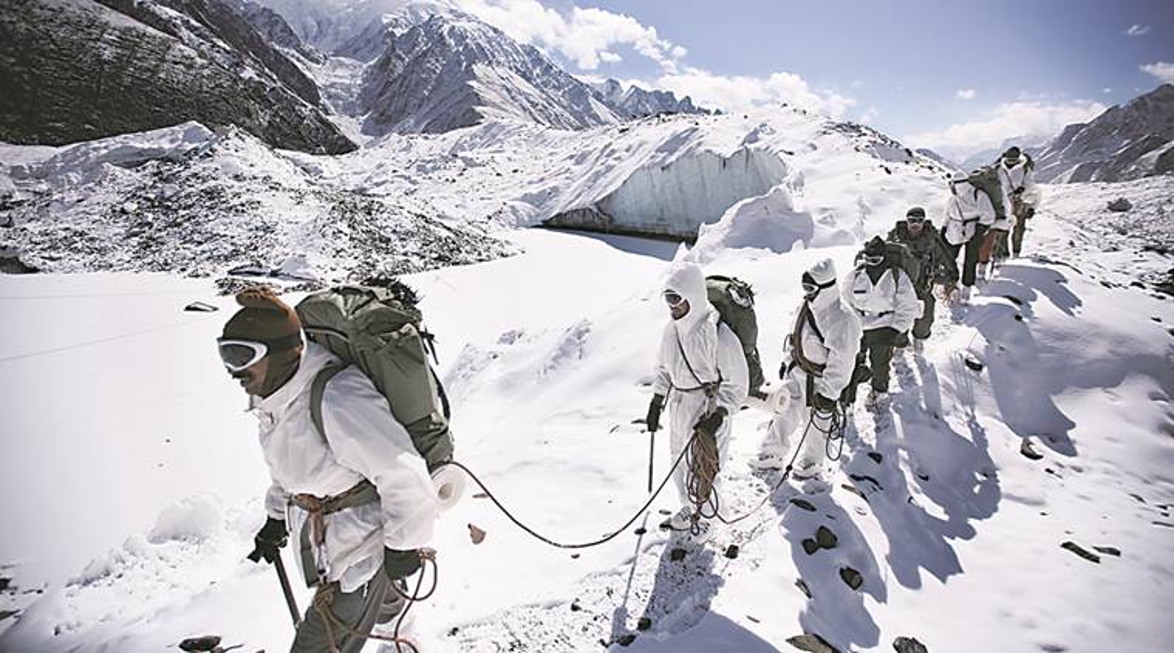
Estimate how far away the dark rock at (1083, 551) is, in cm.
383.0
